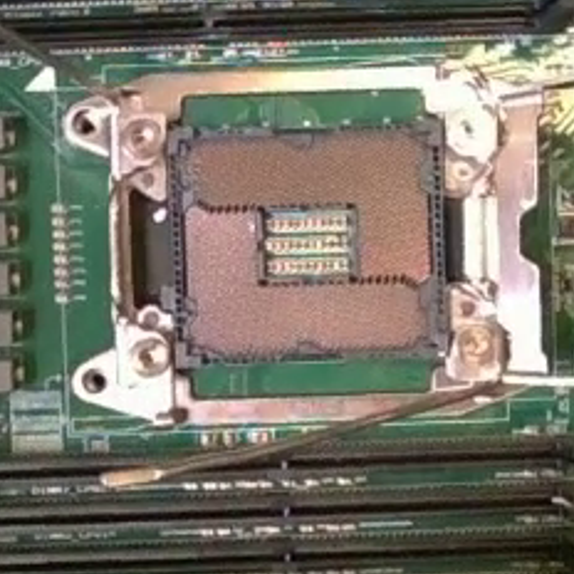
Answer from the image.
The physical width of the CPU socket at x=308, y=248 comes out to 2.3 in.
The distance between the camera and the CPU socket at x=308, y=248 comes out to 8.4 in.
